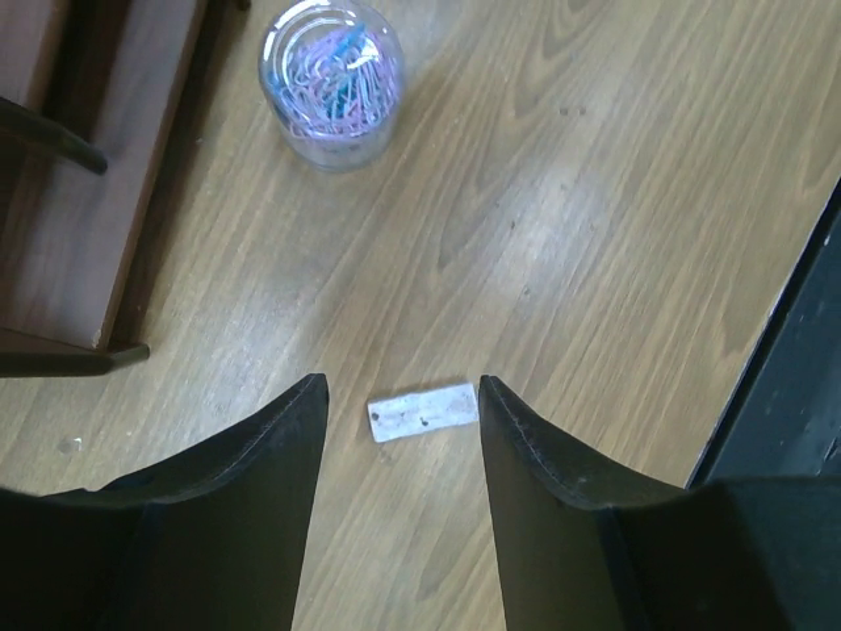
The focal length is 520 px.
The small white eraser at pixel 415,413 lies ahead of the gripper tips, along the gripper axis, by 48 mm.
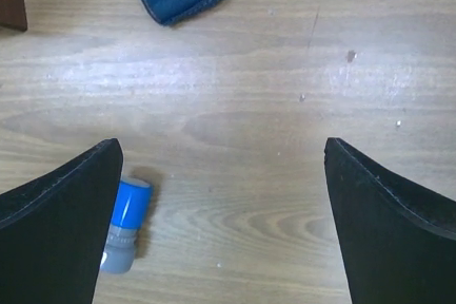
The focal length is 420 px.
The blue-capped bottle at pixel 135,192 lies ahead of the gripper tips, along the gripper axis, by 57 mm.
